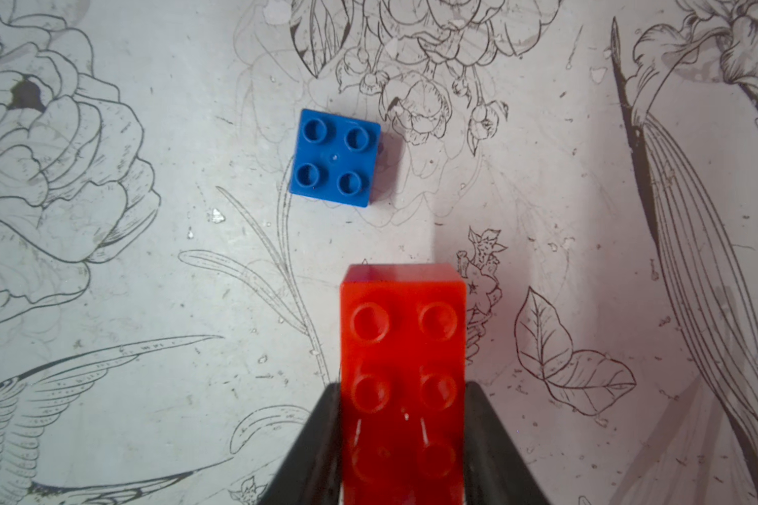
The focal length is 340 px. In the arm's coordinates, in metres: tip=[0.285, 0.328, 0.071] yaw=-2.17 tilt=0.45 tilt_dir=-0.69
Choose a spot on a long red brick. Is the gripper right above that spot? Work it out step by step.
Long red brick: at (402, 331)
Where the gripper would land: (404, 403)
Error right in the image ≈ -0.001 m
Error up in the image ≈ 0.023 m
Image right, in the arm's axes = (cos(yaw), sin(yaw)) = (cos(-2.17), sin(-2.17)) = (-0.564, -0.826)
Image up, in the arm's axes = (-sin(yaw), cos(yaw)) = (0.826, -0.564)
Move = error right × image right + error up × image up = -0.001 × (-0.564, -0.826) + 0.023 × (0.826, -0.564) = (0.020, -0.012) m
Target = tip + move = (0.285, 0.328) + (0.020, -0.012) = (0.305, 0.316) m
Length of the move = √(0.020² + (-0.012)²) = 0.023 m
Lined up (within 0.02 m)? 0.023 ≥ 0.02, so no
